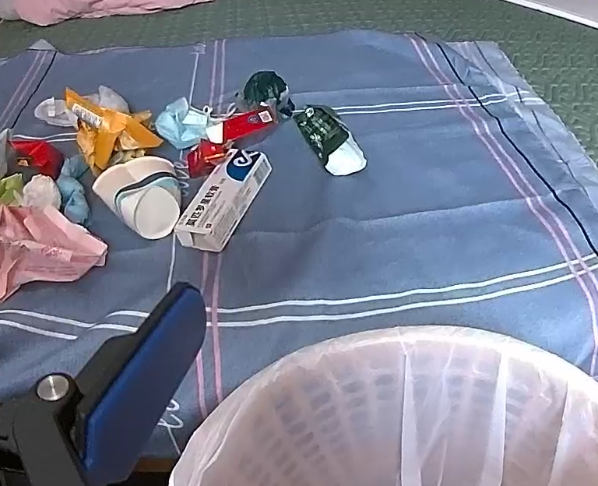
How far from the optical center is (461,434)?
0.343 metres

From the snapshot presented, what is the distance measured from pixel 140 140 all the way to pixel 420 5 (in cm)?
76.7

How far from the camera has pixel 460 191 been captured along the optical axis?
48.3cm

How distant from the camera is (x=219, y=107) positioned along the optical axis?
2.042 feet

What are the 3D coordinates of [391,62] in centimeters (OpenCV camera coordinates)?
(14.2, -28.4, 70.9)

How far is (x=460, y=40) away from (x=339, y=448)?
2.417 ft

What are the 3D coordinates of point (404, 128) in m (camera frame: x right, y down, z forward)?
(0.130, -0.142, 0.573)

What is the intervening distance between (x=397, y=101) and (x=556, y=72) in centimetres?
32.6

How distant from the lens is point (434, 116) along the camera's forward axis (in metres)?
0.592

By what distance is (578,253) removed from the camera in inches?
16.09

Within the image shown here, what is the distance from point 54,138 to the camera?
58.3 cm

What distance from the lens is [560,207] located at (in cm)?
45.2

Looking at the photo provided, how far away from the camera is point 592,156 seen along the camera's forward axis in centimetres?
51.9

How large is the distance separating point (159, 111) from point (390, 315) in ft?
1.394

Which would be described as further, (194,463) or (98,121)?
(98,121)

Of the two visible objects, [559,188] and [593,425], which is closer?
[593,425]

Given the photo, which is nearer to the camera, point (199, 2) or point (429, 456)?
point (429, 456)
